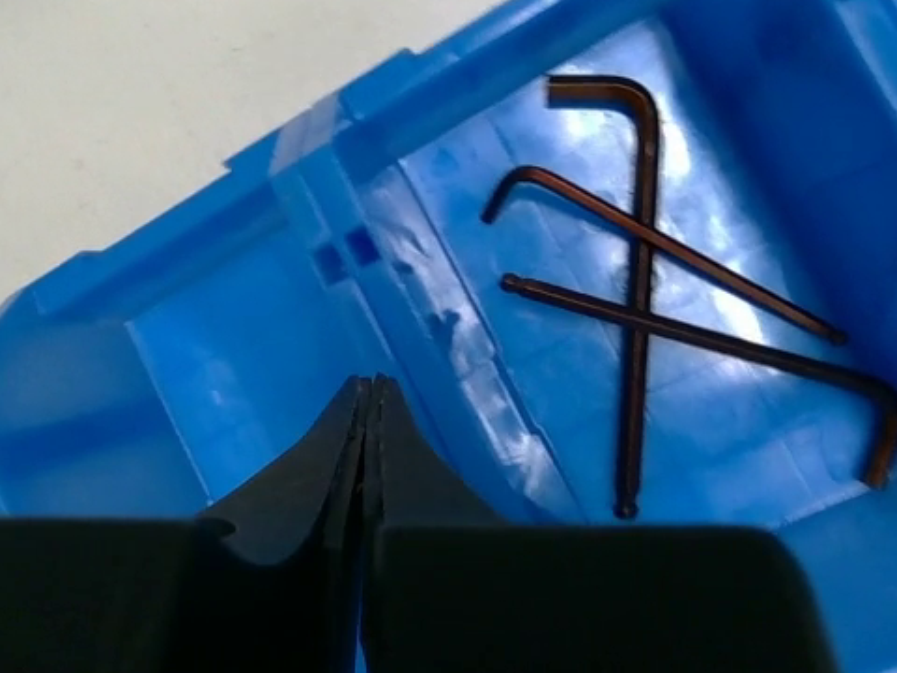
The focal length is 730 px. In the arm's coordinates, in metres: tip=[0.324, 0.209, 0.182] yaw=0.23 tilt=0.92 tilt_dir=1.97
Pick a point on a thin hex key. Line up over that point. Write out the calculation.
Thin hex key: pixel (892, 412)
Spot straight below the gripper: (426, 374)
Gap right in the picture ≈ 0.156 m
Gap up in the picture ≈ -0.017 m
Picture right, in the arm's axes = (cos(yaw), sin(yaw)) = (cos(0.23), sin(0.23)) = (0.974, 0.228)
Picture up, in the arm's axes = (-sin(yaw), cos(yaw)) = (-0.228, 0.974)
Move = gap right * picture right + gap up * picture up = 0.156 * (0.974, 0.228) + (-0.017) * (-0.228, 0.974) = (0.156, 0.019) m
Target = tip + move = (0.324, 0.209) + (0.156, 0.019) = (0.480, 0.228) m
Length of the move = sqrt(0.156^2 + 0.019^2) = 0.157 m
Lined up already (within 0.02 m)? 0.157 >= 0.02, so no
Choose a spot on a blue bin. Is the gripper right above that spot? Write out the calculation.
Blue bin: pixel (791, 0)
Spot straight below the gripper: (426, 374)
Gap right in the picture ≈ 0.098 m
Gap up in the picture ≈ 0.103 m
Picture right, in the arm's axes = (cos(yaw), sin(yaw)) = (cos(0.23), sin(0.23)) = (0.974, 0.228)
Picture up, in the arm's axes = (-sin(yaw), cos(yaw)) = (-0.228, 0.974)
Move = gap right * picture right + gap up * picture up = 0.098 * (0.974, 0.228) + 0.103 * (-0.228, 0.974) = (0.072, 0.123) m
Target = tip + move = (0.324, 0.209) + (0.072, 0.123) = (0.396, 0.332) m
Length of the move = sqrt(0.072^2 + 0.123^2) = 0.143 m
Lined up (within 0.02 m)? 0.143 >= 0.02, so no
